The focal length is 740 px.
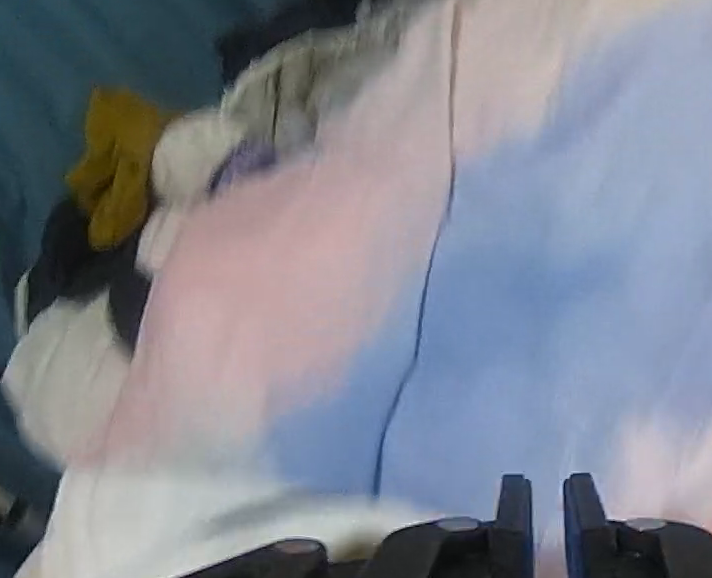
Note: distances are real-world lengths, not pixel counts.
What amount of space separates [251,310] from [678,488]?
0.294 metres

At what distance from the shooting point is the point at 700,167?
0.274 meters

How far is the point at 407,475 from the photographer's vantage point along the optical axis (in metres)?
0.292

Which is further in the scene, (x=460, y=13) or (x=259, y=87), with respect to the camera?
(x=259, y=87)

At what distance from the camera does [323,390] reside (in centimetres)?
36.2

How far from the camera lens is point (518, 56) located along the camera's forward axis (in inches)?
17.11

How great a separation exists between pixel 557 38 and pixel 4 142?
4.336 ft

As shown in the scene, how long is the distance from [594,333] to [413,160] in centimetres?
20.2

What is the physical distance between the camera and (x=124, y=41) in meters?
1.470

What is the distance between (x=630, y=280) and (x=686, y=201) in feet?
0.131

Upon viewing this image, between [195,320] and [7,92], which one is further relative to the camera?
[7,92]

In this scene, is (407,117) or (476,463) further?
(407,117)

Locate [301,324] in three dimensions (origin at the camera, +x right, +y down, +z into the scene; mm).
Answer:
(-30, 19, 406)

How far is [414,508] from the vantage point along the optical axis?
27.3cm

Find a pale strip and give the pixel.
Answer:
[206,526]

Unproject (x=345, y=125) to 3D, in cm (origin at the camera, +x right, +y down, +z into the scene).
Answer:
(-1.0, -12.0, 54.2)

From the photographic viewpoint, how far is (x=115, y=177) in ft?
3.706

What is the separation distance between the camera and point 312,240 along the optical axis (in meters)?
0.452
